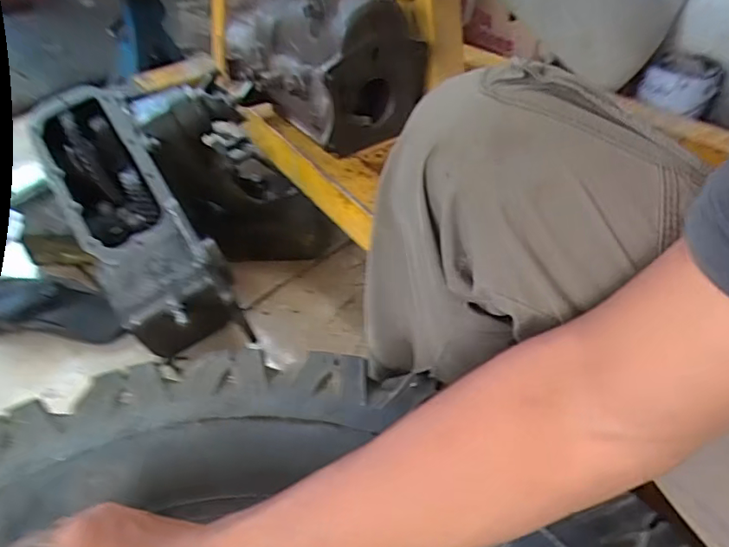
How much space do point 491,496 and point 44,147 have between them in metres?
0.71

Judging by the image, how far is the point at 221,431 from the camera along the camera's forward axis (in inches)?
17.80

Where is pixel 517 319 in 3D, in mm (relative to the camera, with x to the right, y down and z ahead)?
(89, 27, 321)

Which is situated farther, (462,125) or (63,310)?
(63,310)

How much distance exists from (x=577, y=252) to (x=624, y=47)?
1.00 metres

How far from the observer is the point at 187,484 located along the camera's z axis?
1.416 ft

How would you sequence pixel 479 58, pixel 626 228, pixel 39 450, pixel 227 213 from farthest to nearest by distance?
pixel 479 58, pixel 227 213, pixel 39 450, pixel 626 228

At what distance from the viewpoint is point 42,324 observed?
2.448ft

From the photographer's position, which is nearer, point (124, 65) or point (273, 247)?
point (273, 247)

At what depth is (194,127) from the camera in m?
0.76

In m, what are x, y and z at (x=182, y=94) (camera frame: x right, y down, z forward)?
(-0.247, -0.242, 0.750)

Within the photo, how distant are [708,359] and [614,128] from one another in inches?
5.11

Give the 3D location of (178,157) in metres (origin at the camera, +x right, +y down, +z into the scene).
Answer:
(-0.260, -0.163, 0.775)

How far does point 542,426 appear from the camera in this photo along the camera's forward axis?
0.26 meters

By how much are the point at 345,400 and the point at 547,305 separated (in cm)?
23.6

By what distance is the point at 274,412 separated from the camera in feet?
1.52

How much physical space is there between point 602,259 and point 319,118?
0.57 metres

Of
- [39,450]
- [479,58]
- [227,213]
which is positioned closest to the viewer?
[39,450]

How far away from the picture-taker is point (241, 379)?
505 mm

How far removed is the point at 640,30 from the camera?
41.50 inches

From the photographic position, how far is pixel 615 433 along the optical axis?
249mm

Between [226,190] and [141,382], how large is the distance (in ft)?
1.32
